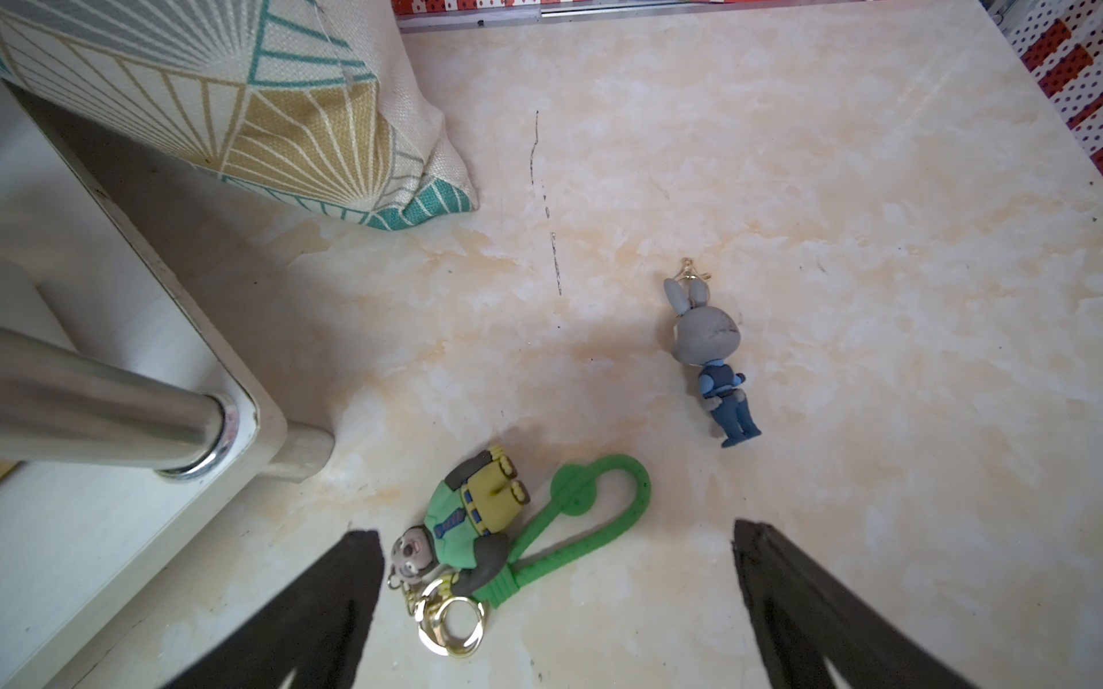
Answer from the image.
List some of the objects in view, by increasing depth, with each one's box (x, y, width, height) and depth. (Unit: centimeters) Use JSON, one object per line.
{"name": "green sloth keychain", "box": [388, 446, 263, 211], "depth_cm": 16.8}
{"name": "patterned fabric cushion", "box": [0, 0, 477, 230], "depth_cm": 17.8}
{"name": "grey rabbit figurine", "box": [664, 277, 97, 171], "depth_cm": 19.0}

